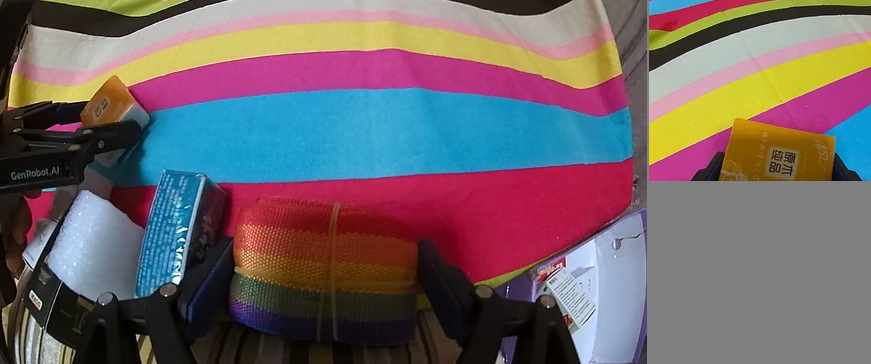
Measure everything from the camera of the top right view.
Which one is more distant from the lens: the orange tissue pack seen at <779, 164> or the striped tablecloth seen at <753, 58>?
striped tablecloth

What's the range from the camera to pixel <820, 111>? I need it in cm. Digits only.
13.8

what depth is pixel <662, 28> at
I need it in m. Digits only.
0.223

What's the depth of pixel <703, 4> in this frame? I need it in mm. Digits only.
271

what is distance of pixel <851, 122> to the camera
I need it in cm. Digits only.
13.1

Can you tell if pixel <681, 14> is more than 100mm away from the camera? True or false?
true

